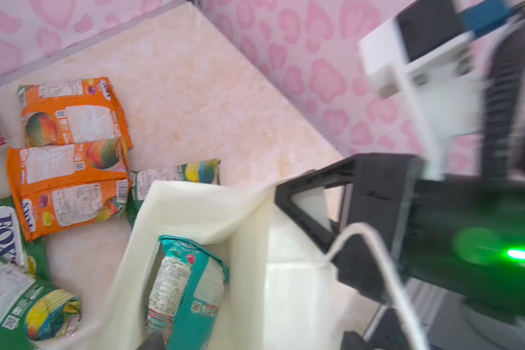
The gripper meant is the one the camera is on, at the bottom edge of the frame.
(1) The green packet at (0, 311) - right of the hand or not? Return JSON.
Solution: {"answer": false}
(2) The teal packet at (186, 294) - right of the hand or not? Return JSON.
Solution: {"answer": false}
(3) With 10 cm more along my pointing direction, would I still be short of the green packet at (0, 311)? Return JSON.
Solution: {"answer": true}
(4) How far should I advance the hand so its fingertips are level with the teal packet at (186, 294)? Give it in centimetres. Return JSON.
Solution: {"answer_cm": 15.5}
